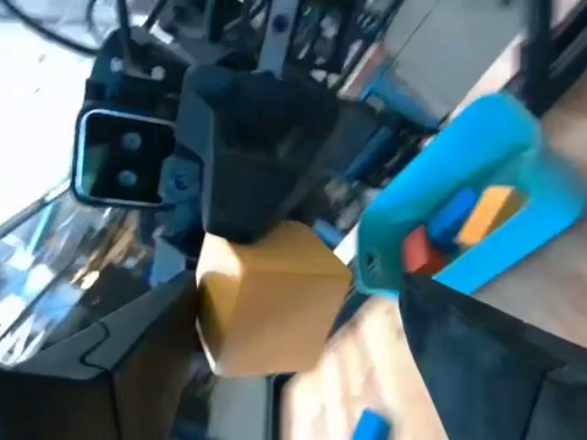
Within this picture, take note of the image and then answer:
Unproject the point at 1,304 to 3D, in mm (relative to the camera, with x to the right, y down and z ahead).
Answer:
(-2940, 858, 3771)

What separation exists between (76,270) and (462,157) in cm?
452.2

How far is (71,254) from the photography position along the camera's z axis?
13.637 feet

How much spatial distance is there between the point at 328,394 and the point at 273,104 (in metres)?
0.434

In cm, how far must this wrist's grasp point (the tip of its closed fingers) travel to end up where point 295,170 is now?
3.5

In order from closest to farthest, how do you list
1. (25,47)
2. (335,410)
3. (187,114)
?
(187,114)
(335,410)
(25,47)

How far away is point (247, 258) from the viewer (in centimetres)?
8.9

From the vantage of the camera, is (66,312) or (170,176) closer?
(170,176)

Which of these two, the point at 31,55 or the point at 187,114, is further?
the point at 31,55

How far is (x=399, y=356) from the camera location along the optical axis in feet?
1.367

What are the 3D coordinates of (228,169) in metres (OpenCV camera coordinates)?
(-0.018, -0.014, 0.106)

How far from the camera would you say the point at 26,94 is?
133.61 inches

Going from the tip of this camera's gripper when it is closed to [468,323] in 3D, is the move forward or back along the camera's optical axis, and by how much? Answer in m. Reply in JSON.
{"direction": "back", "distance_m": 0.031}

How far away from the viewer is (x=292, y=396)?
556mm

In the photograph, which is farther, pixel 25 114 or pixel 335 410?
pixel 25 114

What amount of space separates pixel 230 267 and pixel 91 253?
15.505 ft

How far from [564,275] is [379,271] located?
0.544 ft

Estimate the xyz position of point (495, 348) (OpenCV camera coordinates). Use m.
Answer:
(0.036, 0.023, 0.072)

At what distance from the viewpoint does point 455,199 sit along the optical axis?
423 mm

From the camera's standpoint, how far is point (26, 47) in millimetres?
3172

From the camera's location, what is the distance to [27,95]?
11.203ft

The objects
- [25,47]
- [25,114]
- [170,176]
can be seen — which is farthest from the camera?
[25,114]

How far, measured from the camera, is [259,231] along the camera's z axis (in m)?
0.095

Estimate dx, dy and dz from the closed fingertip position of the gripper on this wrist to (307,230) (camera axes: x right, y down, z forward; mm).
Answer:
(1, -17, 8)

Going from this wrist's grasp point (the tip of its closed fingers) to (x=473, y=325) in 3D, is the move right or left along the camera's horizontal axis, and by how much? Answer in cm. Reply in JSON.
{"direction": "right", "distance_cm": 3.2}

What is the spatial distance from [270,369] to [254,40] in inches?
4.88

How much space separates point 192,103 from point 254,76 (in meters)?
0.024
